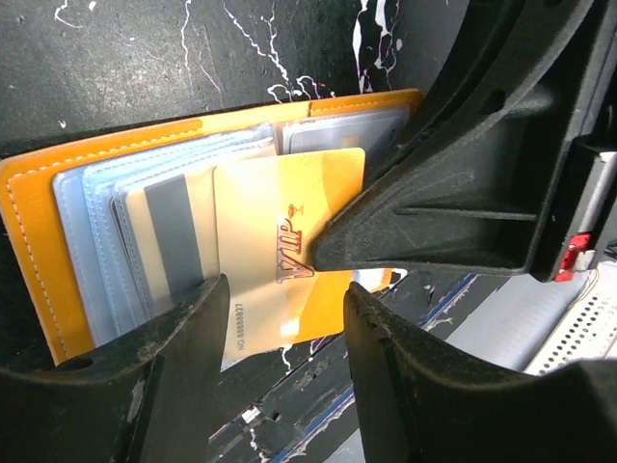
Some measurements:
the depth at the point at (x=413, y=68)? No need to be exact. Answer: 191 mm
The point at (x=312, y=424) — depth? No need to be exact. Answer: 275 mm
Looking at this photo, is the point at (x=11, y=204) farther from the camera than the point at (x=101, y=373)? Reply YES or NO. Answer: YES
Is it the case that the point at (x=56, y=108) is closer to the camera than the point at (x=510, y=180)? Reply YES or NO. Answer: YES
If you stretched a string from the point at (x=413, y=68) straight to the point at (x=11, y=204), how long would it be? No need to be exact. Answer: 166 mm
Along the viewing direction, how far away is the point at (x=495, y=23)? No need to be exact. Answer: 141 mm
